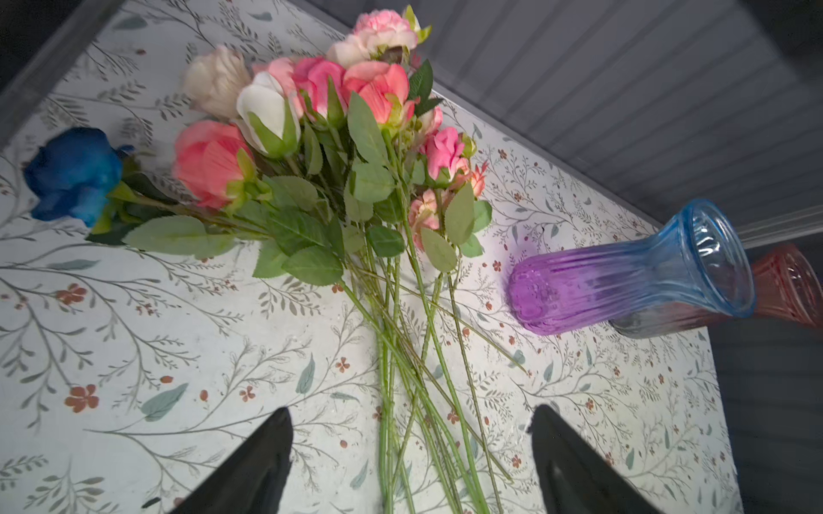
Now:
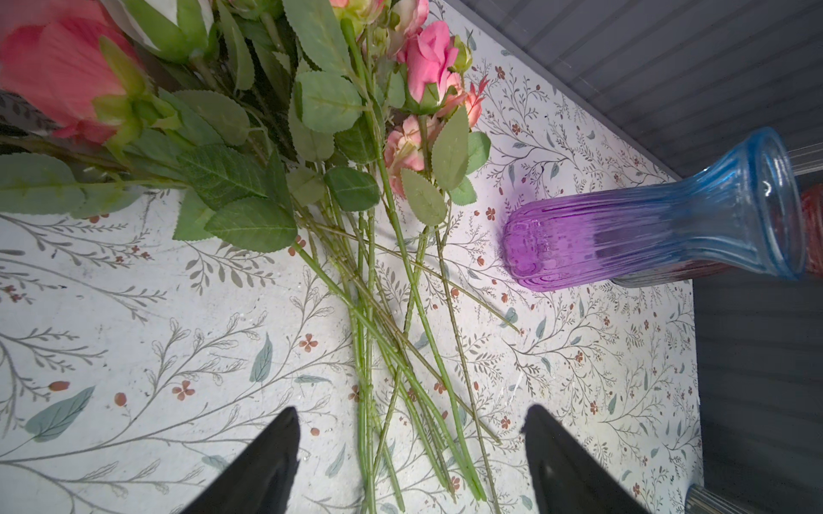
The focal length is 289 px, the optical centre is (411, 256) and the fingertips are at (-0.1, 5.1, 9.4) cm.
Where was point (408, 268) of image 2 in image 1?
[426, 306]
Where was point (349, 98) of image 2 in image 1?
[386, 180]
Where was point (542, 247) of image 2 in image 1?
[543, 294]
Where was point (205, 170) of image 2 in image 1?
[284, 227]
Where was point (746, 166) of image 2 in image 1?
[681, 226]
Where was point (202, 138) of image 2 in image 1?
[284, 205]
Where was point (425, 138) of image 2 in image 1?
[439, 205]
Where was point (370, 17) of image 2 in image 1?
[401, 127]
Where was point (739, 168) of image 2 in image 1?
[678, 228]
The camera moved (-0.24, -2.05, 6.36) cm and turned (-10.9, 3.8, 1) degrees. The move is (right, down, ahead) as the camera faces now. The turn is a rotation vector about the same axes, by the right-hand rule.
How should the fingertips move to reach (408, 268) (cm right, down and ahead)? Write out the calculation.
Match in image 1: (426, 306)
Lens distortion: small, but non-square pixels can throw off triangulation
Depth by eye ~ 23.0 cm
Right of the camera = (x - centre x) * depth / focal length = (408 - 411) * 23.0 / 289 = -0.2 cm
Down from the camera = (y - centre y) * depth / focal length = (268 - 256) * 23.0 / 289 = 1.0 cm
Offset = (right, down, depth) - fingertips = (-0.2, 1.0, 23.0) - (-0.1, 5.1, 9.4) = (-0.1, -4.1, 13.6) cm
Between the fingers? no
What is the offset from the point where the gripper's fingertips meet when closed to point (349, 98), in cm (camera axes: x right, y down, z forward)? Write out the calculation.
Match in image 1: (386, 180)
Lens distortion: small, but non-square pixels can throw off triangulation
Depth by eye ~ 18.9 cm
Right of the camera ~ -4.1 cm
Down from the camera ~ -9.7 cm
Offset = (right, down, depth) - fingertips = (-4.1, -9.7, 18.9) - (-0.1, 5.1, 9.4) = (-4.0, -14.8, 9.5) cm
Between the fingers? no
